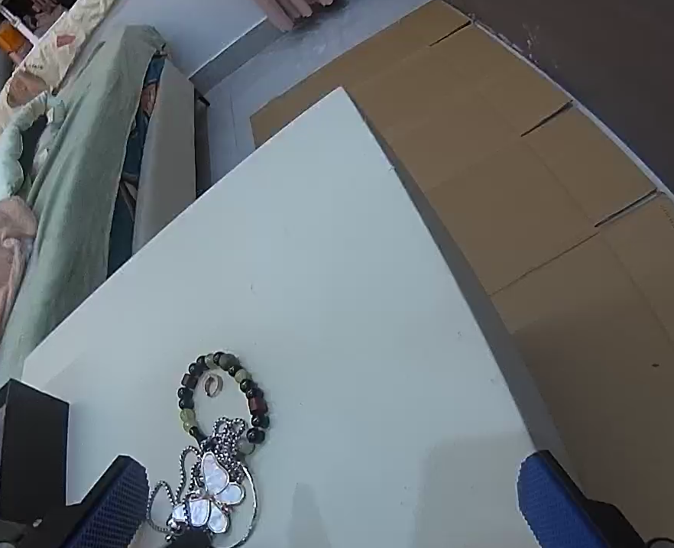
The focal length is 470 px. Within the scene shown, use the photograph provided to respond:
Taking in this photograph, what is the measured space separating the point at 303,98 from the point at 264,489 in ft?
4.156

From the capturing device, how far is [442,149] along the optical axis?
0.893 metres

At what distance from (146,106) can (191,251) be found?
3.423 feet

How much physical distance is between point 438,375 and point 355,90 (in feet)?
3.680

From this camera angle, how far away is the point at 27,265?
63.2 centimetres

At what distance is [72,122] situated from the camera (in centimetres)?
97.1

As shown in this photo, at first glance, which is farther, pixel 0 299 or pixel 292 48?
pixel 292 48

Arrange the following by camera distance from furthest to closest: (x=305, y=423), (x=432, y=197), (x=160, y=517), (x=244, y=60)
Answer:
(x=244, y=60)
(x=432, y=197)
(x=160, y=517)
(x=305, y=423)

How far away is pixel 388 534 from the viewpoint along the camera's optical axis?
0.159m

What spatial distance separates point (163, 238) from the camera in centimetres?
37.6

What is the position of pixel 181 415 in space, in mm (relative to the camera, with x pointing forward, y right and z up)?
(254, -90, -81)

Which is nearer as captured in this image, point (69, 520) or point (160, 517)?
point (69, 520)

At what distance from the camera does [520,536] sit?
13.2 cm

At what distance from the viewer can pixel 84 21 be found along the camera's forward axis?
1.400 m

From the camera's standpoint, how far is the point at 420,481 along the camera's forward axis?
0.537 ft

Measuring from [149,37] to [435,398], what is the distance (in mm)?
1703

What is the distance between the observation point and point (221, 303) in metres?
0.286

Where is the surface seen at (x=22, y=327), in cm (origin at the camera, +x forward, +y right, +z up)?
(52.7, -42.1, -6.2)

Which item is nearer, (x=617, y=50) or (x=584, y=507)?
(x=584, y=507)

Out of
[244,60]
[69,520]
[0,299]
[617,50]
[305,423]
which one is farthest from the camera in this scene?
[244,60]

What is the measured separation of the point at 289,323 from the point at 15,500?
244mm

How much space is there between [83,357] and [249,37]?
1.625 m

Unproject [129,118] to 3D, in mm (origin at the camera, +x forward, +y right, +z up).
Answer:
(1039, -506, 394)
